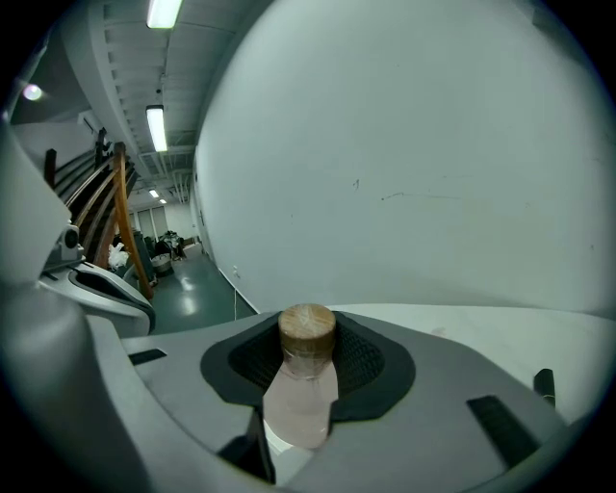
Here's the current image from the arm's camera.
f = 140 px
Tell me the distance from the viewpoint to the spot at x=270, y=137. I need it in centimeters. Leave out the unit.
45.5
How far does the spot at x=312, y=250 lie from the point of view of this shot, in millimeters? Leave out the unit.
458
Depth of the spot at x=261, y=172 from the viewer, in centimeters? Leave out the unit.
55.7
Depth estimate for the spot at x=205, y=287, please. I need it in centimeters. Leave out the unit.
202.5
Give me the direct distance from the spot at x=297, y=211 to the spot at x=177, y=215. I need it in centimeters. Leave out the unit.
510.7
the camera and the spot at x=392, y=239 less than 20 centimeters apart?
no
